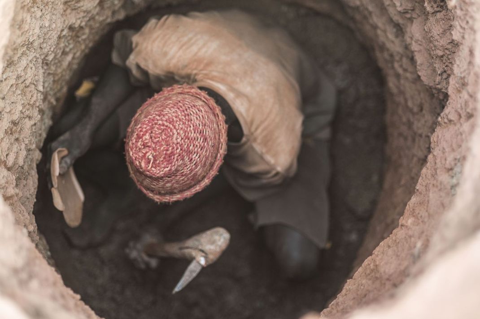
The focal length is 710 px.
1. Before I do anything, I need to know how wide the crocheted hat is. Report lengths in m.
Roughly 0.22m.
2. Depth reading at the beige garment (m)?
Roughly 1.73m.
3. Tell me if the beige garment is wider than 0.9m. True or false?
False.
